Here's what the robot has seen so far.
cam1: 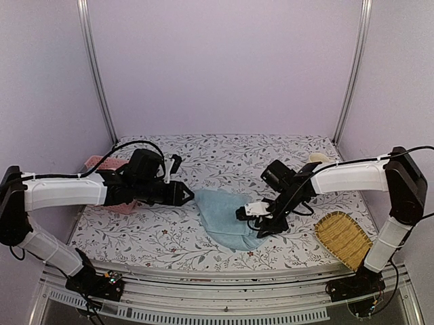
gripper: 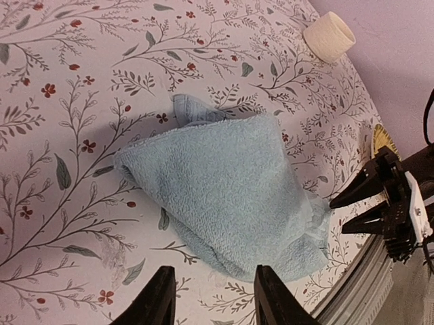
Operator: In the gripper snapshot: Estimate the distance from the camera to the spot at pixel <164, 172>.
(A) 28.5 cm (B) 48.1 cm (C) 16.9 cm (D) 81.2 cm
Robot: (C) 16.9 cm
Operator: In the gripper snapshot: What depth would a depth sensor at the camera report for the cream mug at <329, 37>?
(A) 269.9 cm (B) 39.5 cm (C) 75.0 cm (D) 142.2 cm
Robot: (B) 39.5 cm
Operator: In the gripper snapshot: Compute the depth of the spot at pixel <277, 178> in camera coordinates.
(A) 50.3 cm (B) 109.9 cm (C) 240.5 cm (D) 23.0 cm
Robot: (D) 23.0 cm
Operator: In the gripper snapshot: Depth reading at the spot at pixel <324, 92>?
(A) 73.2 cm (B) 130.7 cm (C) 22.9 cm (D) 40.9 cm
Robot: (D) 40.9 cm
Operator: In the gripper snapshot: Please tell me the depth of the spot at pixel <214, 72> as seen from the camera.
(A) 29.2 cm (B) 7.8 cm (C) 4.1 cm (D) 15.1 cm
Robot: (A) 29.2 cm
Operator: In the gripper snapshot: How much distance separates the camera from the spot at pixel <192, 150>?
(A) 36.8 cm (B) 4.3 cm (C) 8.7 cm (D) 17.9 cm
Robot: (D) 17.9 cm
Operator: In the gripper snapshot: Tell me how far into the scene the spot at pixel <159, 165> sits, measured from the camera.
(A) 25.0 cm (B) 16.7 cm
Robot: (B) 16.7 cm
